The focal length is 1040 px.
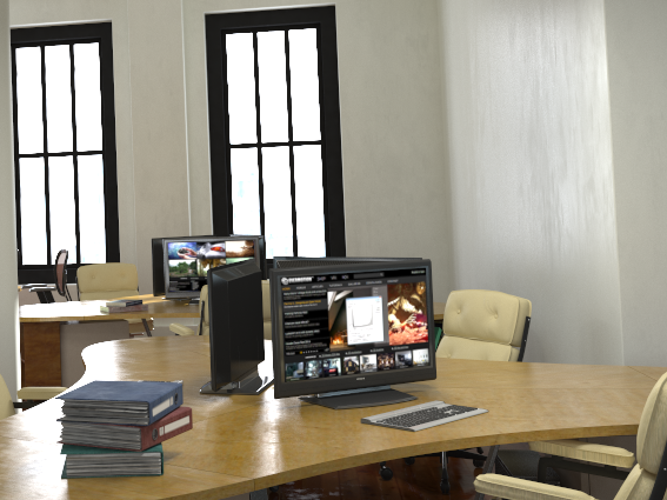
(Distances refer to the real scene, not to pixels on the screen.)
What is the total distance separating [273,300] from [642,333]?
2509 mm

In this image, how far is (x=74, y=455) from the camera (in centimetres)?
312

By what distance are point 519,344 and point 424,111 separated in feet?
23.0

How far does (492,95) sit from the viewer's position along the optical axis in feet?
30.6

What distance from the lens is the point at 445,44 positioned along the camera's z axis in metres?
12.1

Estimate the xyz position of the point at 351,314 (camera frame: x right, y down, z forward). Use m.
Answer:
(0.06, 0.26, 4.39)

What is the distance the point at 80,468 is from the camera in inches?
123

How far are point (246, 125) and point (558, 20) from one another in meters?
13.7

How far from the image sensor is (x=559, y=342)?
736cm

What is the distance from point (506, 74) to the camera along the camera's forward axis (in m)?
8.63

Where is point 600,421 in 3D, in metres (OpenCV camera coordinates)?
(0.91, 0.60, 4.04)

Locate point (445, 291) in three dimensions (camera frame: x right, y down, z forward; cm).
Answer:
(125, 47, 1284)

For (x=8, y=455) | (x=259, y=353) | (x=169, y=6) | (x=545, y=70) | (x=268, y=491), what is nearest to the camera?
(x=8, y=455)

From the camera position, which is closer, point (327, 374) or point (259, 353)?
point (327, 374)

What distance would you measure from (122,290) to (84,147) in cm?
953

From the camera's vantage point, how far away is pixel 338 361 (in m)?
4.35

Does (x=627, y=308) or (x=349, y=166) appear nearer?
(x=627, y=308)

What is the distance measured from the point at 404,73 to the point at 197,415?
9159 mm

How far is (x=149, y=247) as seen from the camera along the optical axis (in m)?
12.5

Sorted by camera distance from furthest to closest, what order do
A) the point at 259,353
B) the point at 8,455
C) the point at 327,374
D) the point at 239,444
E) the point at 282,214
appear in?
the point at 282,214 > the point at 259,353 > the point at 327,374 > the point at 239,444 > the point at 8,455

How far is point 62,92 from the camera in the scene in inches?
750

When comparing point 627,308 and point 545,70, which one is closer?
point 627,308

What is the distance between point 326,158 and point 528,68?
5.39m
